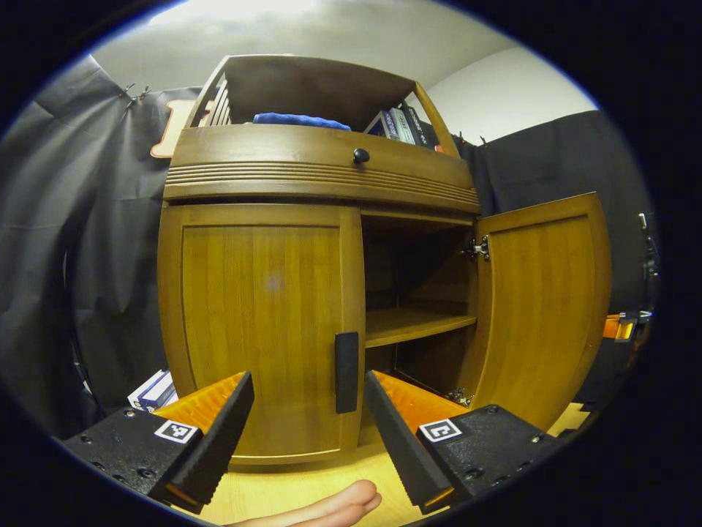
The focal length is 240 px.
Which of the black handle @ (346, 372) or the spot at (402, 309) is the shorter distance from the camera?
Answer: The black handle @ (346, 372).
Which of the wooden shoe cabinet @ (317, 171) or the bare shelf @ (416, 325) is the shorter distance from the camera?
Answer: The wooden shoe cabinet.
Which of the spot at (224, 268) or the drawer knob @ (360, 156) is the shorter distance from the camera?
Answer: The spot at (224, 268).
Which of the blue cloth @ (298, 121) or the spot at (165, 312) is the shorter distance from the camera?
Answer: The spot at (165, 312).
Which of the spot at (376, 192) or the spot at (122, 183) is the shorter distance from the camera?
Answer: The spot at (376, 192).
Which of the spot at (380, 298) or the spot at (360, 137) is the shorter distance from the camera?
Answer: The spot at (360, 137).
